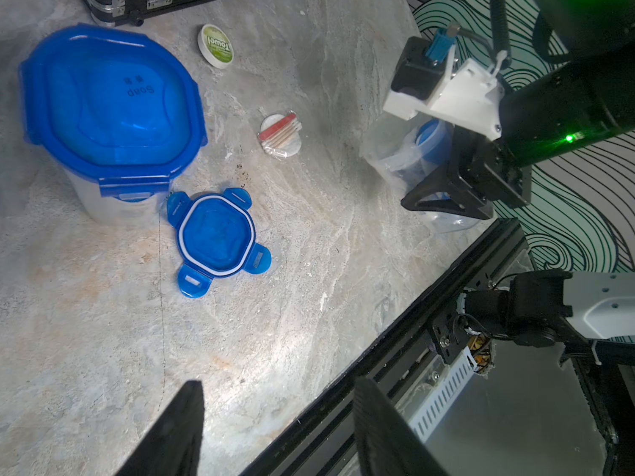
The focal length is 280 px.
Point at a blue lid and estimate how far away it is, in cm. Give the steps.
Position in the image: (112, 101)
Edge pixels: (66, 167), (158, 45)
Size in pixels = √((158 − 66)² + (167 − 45)²) = 153 px
True size ≈ 8.4 cm
Depth = focal length × true size / size in pixels = 280 × 8.4 / 153 = 15.4 cm
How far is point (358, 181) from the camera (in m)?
0.426
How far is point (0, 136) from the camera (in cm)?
24.0
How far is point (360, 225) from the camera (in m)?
0.412
